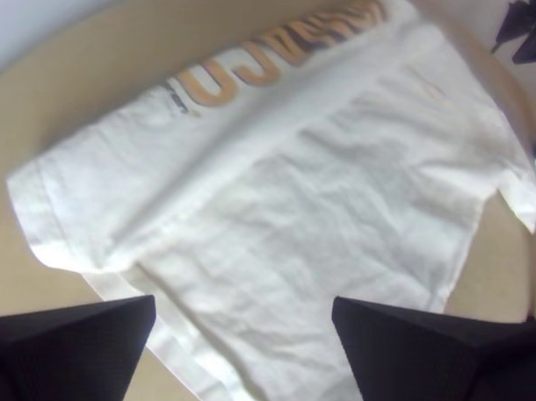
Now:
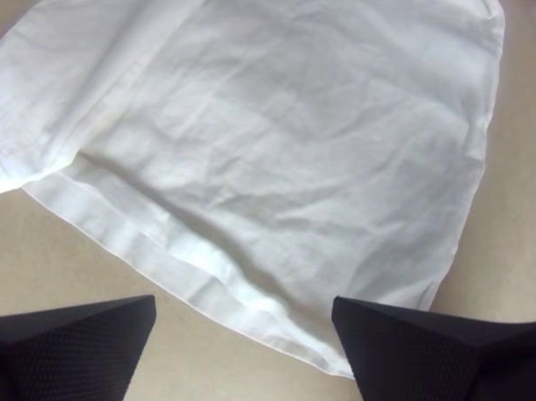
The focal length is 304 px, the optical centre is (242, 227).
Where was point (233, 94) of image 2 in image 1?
[261, 252]
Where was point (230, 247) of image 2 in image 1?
[237, 363]
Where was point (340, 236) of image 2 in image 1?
[315, 369]
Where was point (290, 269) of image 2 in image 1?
[275, 386]
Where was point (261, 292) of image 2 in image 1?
[252, 399]
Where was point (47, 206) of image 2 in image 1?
[99, 294]
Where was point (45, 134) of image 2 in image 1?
[110, 239]
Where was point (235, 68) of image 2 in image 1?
[267, 231]
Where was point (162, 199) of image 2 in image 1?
[194, 319]
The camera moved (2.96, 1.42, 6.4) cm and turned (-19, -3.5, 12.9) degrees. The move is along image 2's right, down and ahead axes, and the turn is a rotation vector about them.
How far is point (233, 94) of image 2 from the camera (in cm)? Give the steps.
Match in image 1: (261, 252)
Lens distortion: too large to triangulate
Depth by eye ~ 16.3 cm
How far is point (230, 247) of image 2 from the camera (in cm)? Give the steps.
Match in image 1: (237, 363)
Lens distortion: too large to triangulate
Depth by eye ~ 16.2 cm
